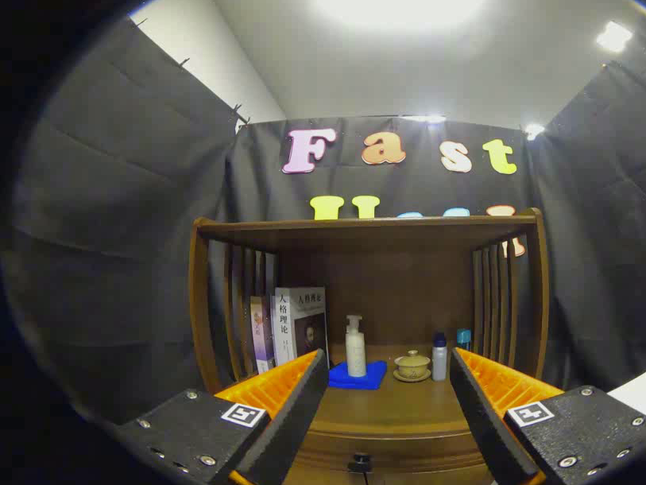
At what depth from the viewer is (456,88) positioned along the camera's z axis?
202.0 cm

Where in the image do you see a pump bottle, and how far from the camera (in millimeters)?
[355,346], 542 millimeters

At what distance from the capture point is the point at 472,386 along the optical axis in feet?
0.281

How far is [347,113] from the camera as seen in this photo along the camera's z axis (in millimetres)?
2869

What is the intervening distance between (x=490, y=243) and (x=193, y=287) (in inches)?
22.47

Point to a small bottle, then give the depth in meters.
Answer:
[439, 357], 0.468 meters

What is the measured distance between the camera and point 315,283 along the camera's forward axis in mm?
704

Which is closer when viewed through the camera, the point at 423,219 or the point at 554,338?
the point at 423,219

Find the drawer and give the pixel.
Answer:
(388,455)

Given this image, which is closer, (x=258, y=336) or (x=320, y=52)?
(x=258, y=336)

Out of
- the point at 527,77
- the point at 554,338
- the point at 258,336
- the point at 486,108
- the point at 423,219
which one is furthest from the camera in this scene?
the point at 486,108

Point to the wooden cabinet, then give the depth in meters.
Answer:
(381, 423), 0.333 meters

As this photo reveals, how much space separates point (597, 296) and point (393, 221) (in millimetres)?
1038

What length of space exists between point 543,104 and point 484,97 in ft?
2.416

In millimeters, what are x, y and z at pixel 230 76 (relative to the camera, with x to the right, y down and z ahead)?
(-997, -1703, 1820)

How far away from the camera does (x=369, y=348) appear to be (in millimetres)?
633

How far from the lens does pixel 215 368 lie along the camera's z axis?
15.42 inches

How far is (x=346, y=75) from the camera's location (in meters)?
2.274

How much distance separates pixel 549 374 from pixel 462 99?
116.32 inches

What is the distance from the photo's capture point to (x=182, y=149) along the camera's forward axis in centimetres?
107.0

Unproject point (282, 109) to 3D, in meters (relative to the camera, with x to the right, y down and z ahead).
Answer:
(-0.634, -1.942, 2.953)
